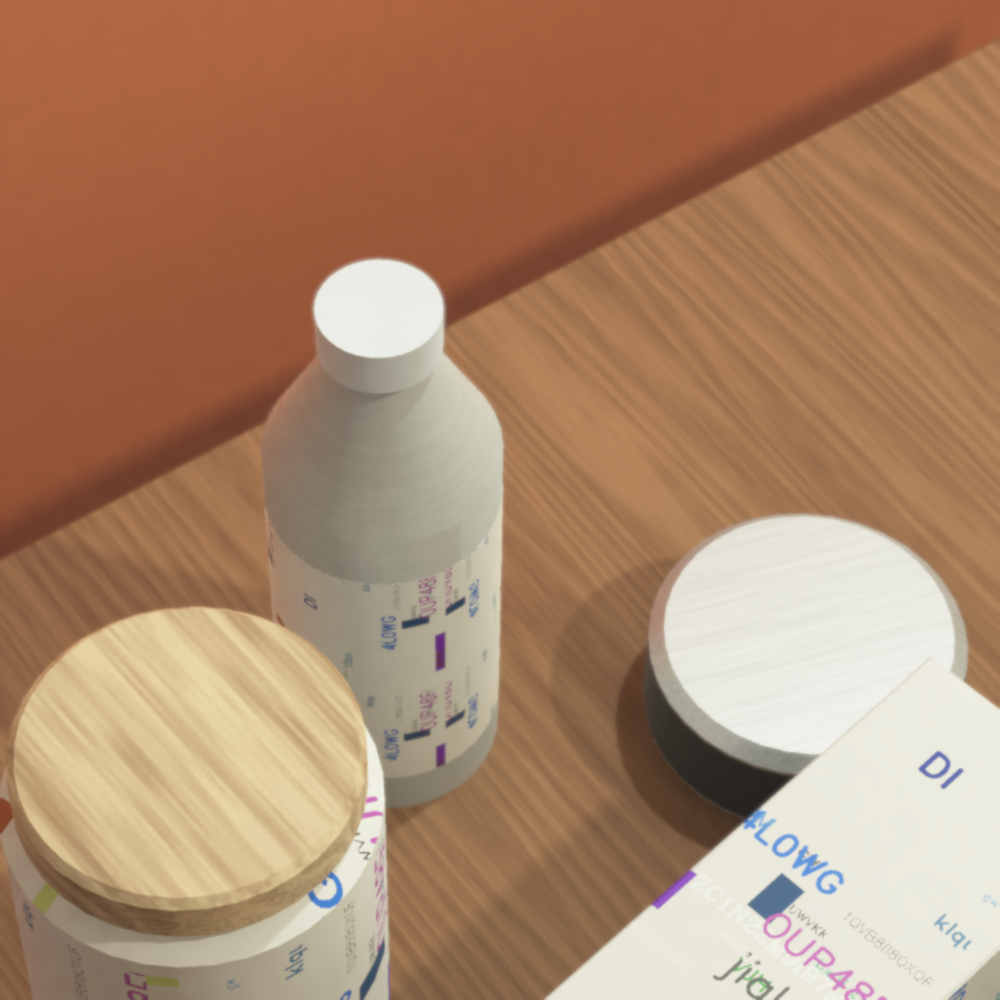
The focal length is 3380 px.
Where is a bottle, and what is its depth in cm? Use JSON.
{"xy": [392, 525], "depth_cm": 80.7}
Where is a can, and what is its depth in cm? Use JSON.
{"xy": [785, 648], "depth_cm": 89.3}
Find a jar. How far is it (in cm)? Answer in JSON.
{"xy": [196, 818], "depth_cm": 73.0}
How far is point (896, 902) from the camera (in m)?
0.783
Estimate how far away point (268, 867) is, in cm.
72.3
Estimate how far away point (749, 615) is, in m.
0.899
